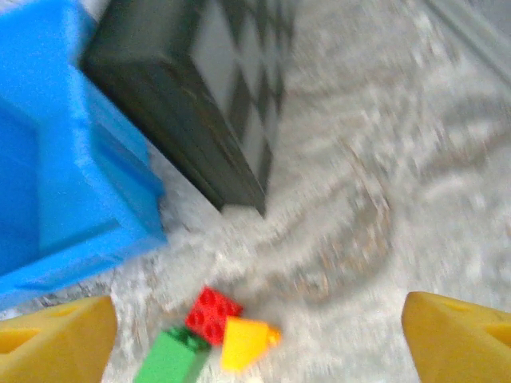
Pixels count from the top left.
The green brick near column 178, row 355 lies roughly 14.9 cm from the fingertips.
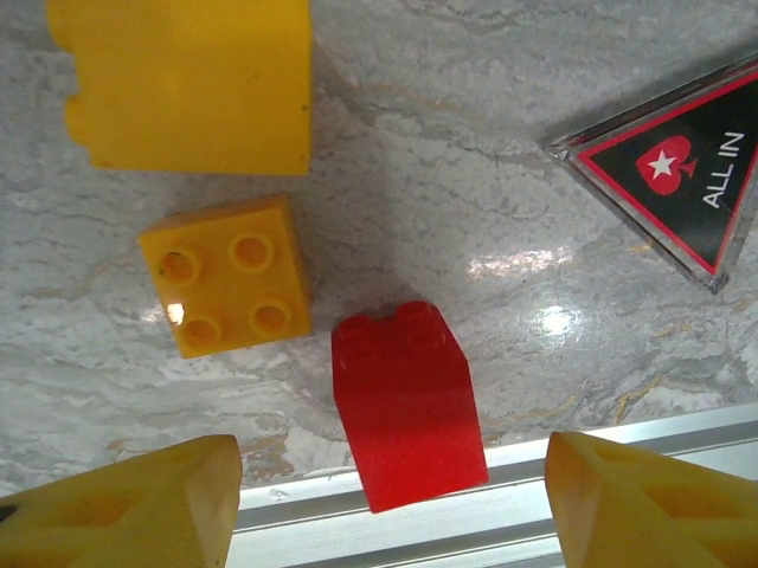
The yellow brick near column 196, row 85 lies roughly 8.1 cm from the fingertips.
